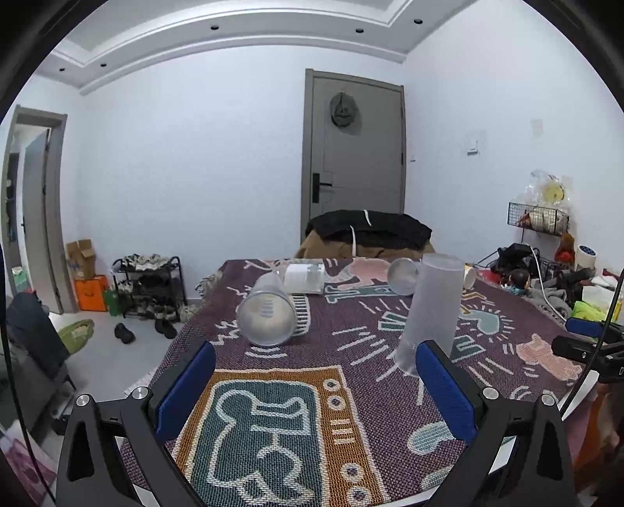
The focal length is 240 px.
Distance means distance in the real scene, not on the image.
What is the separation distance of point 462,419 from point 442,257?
0.807 feet

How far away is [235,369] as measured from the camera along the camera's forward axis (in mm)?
284

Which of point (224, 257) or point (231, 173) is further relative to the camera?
point (224, 257)

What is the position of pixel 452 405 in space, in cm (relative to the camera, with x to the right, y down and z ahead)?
(5.2, 5.1, 6.9)

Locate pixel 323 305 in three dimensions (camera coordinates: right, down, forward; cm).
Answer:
(1.9, 7.0, 48.7)

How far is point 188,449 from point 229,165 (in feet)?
6.183

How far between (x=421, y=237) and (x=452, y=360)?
63.4cm

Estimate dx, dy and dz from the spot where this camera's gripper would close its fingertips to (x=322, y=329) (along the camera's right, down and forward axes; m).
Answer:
(0.014, 0.064, 0.265)

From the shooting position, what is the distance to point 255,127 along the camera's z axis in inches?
63.04

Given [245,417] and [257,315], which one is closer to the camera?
[245,417]

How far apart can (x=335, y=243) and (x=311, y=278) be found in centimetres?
42.2

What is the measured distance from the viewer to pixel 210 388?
0.800 feet

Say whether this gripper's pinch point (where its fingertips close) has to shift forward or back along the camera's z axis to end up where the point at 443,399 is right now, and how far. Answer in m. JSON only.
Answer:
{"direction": "back", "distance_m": 0.054}

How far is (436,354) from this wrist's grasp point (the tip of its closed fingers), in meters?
0.067

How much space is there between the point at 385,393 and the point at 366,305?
0.248 metres

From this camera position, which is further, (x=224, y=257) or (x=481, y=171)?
(x=224, y=257)

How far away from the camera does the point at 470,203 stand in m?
1.152

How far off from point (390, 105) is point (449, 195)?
3.391 feet

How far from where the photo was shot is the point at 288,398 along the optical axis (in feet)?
0.801

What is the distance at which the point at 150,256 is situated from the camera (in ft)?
5.379

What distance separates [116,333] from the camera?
135.6 cm

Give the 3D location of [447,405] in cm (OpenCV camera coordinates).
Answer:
(5.2, 5.3, 7.2)

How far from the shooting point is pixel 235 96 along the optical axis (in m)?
1.482

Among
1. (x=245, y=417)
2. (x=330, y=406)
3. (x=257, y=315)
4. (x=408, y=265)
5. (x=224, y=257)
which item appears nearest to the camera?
(x=245, y=417)

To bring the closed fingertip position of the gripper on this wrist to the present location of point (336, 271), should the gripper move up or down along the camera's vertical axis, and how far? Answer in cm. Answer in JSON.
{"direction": "up", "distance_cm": 3.4}

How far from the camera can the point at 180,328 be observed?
1624 mm

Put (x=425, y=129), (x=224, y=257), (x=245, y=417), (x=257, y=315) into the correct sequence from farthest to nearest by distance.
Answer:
1. (x=224, y=257)
2. (x=425, y=129)
3. (x=257, y=315)
4. (x=245, y=417)
